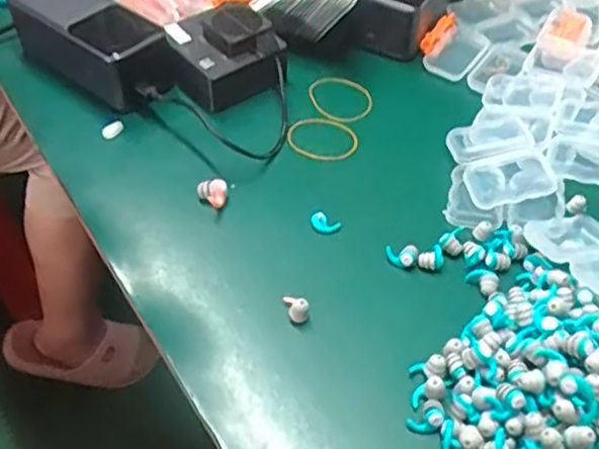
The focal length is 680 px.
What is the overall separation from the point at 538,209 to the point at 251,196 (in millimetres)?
188

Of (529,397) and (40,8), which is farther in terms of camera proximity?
(40,8)

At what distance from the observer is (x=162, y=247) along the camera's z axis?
42.5 cm

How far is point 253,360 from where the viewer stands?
37.0cm

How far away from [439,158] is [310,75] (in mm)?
129

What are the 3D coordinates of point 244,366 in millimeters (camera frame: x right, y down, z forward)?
(-30, 77, 367)

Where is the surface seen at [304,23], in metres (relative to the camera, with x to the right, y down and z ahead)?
(0.004, -0.160, 0.539)

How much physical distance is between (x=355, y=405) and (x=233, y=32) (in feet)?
0.917

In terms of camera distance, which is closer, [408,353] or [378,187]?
[408,353]

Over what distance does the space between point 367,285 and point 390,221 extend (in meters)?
0.051

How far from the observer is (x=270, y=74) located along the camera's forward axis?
0.514 m

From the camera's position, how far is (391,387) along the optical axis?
36.3cm

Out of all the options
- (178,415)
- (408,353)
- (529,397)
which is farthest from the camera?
(178,415)

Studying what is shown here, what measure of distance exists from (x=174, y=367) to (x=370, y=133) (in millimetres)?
229

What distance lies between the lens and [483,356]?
347mm

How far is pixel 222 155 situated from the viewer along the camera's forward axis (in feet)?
1.509

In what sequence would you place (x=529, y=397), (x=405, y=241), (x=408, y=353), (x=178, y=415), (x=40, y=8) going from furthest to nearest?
(x=178, y=415) > (x=40, y=8) > (x=405, y=241) > (x=408, y=353) > (x=529, y=397)

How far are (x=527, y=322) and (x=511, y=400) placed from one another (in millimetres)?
48

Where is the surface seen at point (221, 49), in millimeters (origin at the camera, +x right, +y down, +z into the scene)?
(-57, -127, 493)

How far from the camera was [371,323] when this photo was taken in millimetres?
392

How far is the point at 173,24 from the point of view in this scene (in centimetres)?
51.8

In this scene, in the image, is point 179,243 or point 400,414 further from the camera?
point 179,243

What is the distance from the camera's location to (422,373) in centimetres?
36.2
